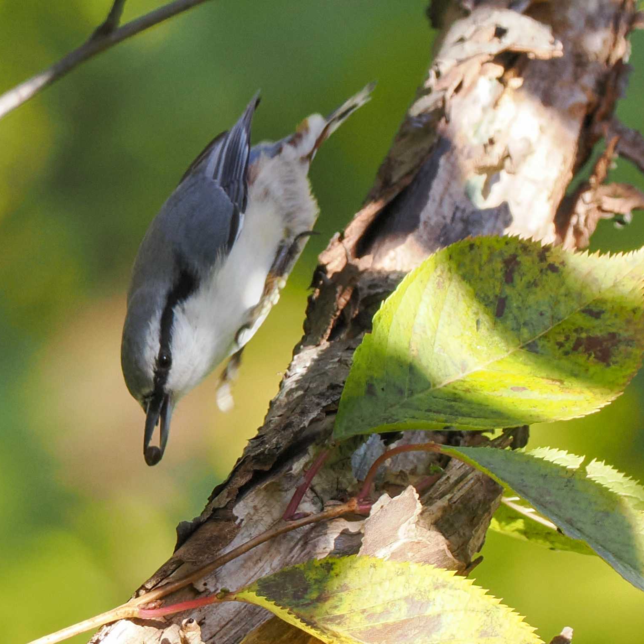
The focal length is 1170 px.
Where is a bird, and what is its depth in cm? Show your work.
Location: (218, 261)
Endpoints: (146, 462), (370, 83)
Span in the image = √((370 − 146)² + (462 − 83)²) = 440 px
True span ≈ 13.2 cm
Depth = focal length × true span / span in the image = 1170 × 13.2 / 440 = 35.1 cm
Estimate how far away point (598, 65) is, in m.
0.305
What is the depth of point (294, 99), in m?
0.408
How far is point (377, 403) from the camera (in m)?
0.210
